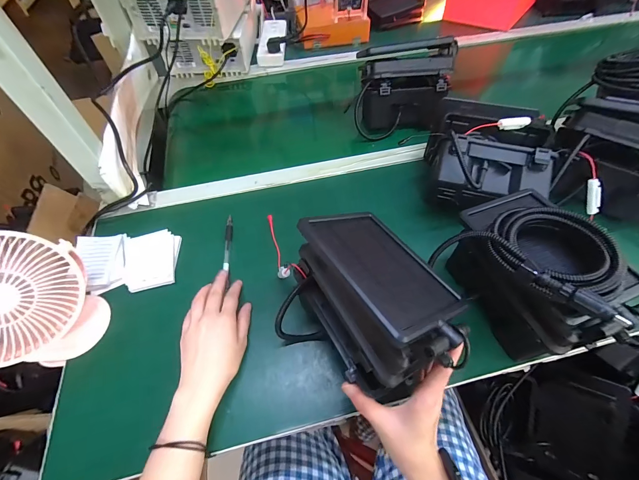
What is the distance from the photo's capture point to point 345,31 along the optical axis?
2.871ft

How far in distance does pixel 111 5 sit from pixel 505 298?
3.071 ft

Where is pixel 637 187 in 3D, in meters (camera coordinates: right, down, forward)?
(0.475, -0.078, 0.445)

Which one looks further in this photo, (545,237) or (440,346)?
(545,237)

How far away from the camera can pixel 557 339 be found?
1.035 feet

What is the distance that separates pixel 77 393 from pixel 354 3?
1.058 m

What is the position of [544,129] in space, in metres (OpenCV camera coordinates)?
(0.371, -0.182, 0.490)

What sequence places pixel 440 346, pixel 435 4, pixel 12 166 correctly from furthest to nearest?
1. pixel 12 166
2. pixel 435 4
3. pixel 440 346

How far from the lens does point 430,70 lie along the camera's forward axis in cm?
57.7

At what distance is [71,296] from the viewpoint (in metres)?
0.383

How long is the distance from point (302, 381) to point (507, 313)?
10.86 inches

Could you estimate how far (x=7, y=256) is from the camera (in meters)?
0.337

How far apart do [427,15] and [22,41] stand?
1087mm

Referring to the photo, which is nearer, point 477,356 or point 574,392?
point 477,356

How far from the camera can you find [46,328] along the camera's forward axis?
1.186ft

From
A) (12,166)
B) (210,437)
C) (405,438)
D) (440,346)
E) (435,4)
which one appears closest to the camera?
(440,346)

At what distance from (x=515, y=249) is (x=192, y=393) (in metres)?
0.380

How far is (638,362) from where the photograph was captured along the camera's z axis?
19.45 inches

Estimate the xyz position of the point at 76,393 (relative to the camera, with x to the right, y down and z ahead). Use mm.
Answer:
(-309, 195, 379)

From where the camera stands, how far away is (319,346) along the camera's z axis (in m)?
0.409

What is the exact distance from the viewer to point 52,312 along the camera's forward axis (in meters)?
0.365

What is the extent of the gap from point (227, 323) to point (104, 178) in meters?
0.310

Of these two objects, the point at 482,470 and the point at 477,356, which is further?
the point at 482,470
